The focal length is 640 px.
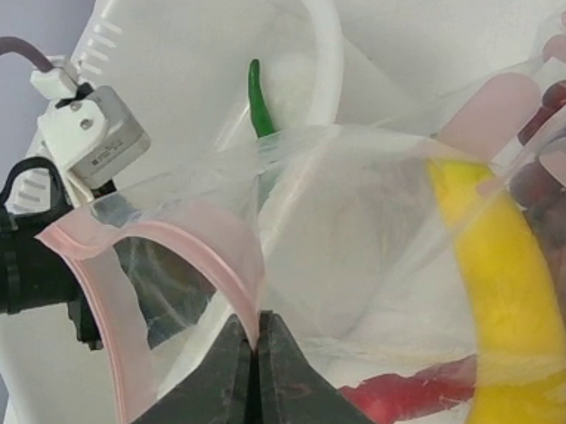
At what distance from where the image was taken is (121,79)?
522mm

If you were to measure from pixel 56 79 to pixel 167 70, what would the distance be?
0.665 ft

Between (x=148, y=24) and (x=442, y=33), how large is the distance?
22.1 cm

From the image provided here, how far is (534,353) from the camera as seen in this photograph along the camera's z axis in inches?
8.57

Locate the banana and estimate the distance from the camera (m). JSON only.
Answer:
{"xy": [506, 288], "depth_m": 0.220}

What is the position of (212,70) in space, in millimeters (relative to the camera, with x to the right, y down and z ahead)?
(-63, -119, 552)

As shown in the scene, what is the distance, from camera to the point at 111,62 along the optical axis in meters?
0.51

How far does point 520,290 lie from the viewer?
0.22 metres

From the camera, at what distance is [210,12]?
0.50 meters

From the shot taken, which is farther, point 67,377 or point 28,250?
point 67,377

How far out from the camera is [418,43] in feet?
1.51

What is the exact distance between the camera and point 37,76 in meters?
0.35

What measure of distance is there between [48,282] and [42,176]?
6.4cm

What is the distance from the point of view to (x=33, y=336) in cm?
51.0

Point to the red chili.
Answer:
(402, 392)

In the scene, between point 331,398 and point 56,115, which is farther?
point 56,115

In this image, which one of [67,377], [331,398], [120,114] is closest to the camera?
[331,398]

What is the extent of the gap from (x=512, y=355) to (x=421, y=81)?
10.60 inches

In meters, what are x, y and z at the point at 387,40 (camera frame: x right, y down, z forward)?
(0.073, -0.123, 0.479)
